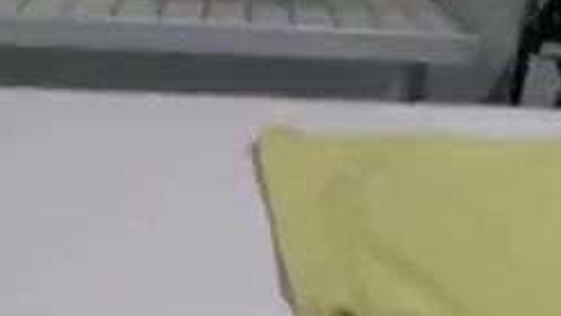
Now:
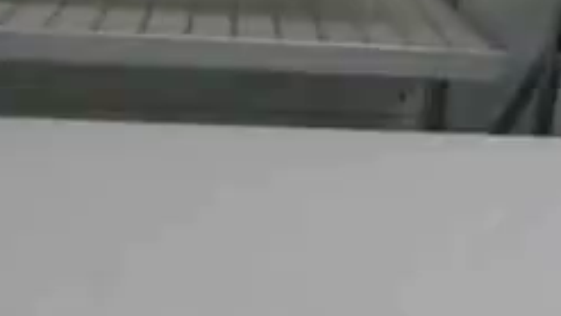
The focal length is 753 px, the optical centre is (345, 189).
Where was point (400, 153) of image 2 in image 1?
[343, 123]
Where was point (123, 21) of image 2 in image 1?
[95, 6]
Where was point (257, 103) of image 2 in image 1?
[236, 92]
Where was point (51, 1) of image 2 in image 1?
out of view
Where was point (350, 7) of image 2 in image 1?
out of view
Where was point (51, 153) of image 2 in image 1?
out of view
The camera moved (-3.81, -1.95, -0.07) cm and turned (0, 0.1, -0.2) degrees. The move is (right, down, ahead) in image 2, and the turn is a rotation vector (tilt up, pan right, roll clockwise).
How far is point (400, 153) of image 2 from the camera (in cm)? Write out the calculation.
In image 1: (343, 123)
Lens distortion: small
With the camera's turn undone = (343, 123) rotated by (0, -0.1, 0.2) degrees = (342, 123)
Disparity in x = 342 − 400 = -58 px
Pixels from centre = 342 − 345 = -3 px
Depth = (focal length × move right − pixels from centre × move ahead) / disparity = (753 × (-3.81) − (-3) × (-0.07)) / (-58) = (-2868.93 − 0.21) / (-58) = -2869.14 / (-58) = 49.5 cm
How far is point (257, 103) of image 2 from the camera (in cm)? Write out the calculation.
In image 1: (236, 92)
Lens distortion: small
With the camera's turn undone = (236, 92) rotated by (0, -0.1, 0.2) degrees = (235, 92)
Disparity in x = 235 − 257 = -22 px
Pixels from centre = 235 − 345 = -110 px
Depth = (focal length × move right − pixels from centre × move ahead) / disparity = (753 × (-3.81) − (-110) × (-0.07)) / (-22) = (-2868.93 − 7.7) / (-22) = -2876.63 / (-22) = 130.8 cm
